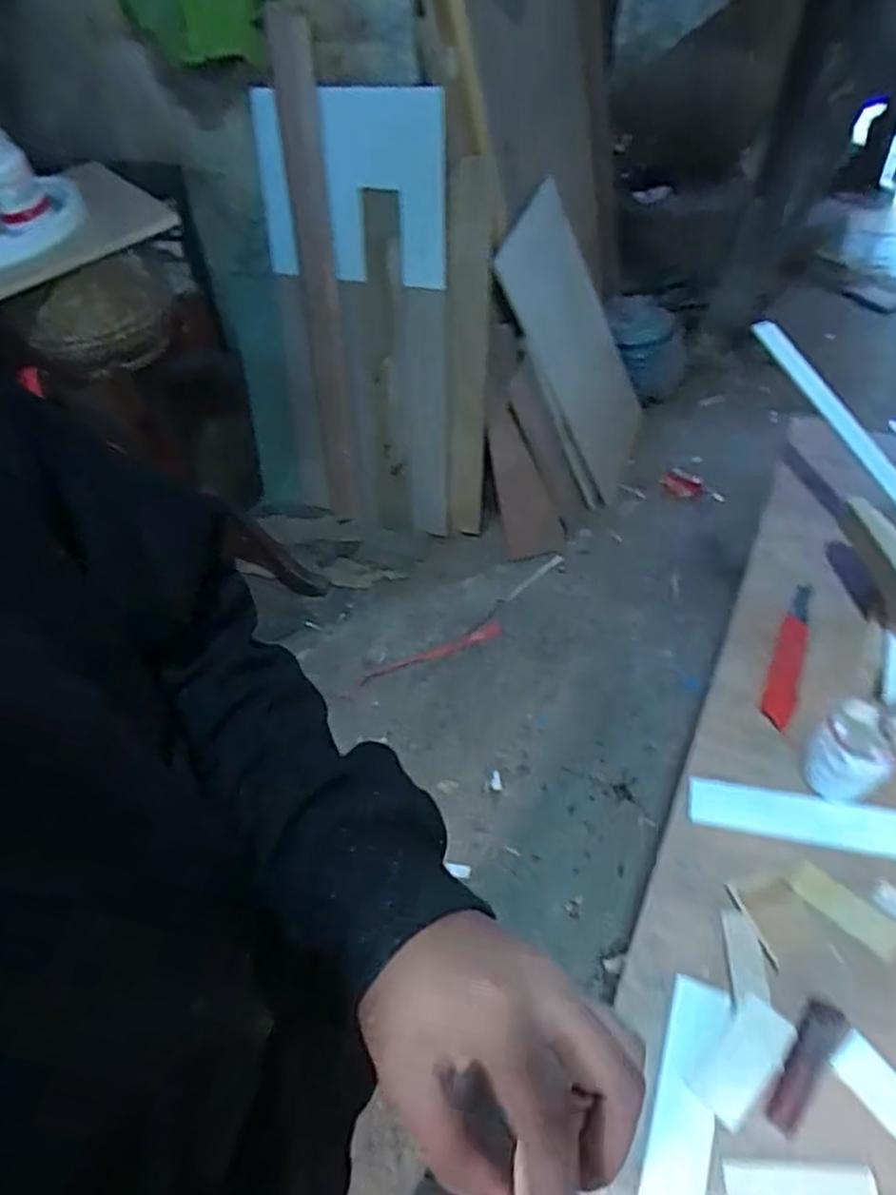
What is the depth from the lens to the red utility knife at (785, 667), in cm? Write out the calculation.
Opposite edges: (805, 585), (776, 729)
Real span across the line of sight ≈ 15.9 cm
Span in the image = √((805 − 776)² + (729 − 585)²) = 147 px
Focal length ≈ 740 px
Distance from the camera = focal length × real span ÷ span in the image = 740 × 15.9 ÷ 147 = 80.0 cm
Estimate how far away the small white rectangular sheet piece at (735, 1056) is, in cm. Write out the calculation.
Opposite edges: (775, 1009), (709, 1110)
Real span across the line of sight ≈ 9.2 cm
Span in the image = √((775 − 709)² + (1110 − 1009)²) = 121 px
Distance from the camera = focal length × real span ÷ span in the image = 740 × 9.2 ÷ 121 = 56.3 cm
